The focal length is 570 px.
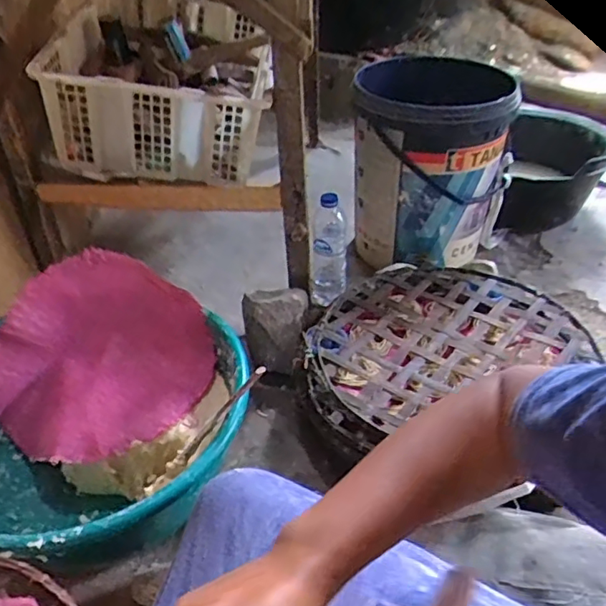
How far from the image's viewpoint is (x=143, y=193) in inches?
39.37

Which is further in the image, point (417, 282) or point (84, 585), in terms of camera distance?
point (417, 282)

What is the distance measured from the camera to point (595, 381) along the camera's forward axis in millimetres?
346

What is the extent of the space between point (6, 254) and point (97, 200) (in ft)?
0.584

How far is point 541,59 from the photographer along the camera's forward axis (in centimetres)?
230.4

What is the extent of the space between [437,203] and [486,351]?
34.4 cm

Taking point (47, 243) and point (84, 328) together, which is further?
point (47, 243)

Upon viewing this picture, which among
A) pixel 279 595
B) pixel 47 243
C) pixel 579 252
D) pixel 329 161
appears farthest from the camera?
pixel 329 161

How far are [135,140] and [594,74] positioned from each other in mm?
1939

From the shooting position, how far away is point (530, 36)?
7.385ft

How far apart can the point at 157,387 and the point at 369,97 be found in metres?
0.594

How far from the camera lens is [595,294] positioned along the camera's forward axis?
1.147 m

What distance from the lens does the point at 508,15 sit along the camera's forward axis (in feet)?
6.944

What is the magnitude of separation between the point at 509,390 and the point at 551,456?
0.100 meters

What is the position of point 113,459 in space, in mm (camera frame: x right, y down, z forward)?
(-252, 208, 761)

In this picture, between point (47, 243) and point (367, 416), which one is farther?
point (47, 243)

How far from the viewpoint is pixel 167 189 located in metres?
0.986

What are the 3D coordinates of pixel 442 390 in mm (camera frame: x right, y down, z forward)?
(197, 124, 809)

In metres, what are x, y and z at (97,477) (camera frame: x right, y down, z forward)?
(-0.283, 0.239, 0.786)

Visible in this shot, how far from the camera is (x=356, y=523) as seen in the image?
376 mm

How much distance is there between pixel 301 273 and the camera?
3.598 feet

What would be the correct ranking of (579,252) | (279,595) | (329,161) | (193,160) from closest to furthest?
(279,595) → (193,160) → (579,252) → (329,161)
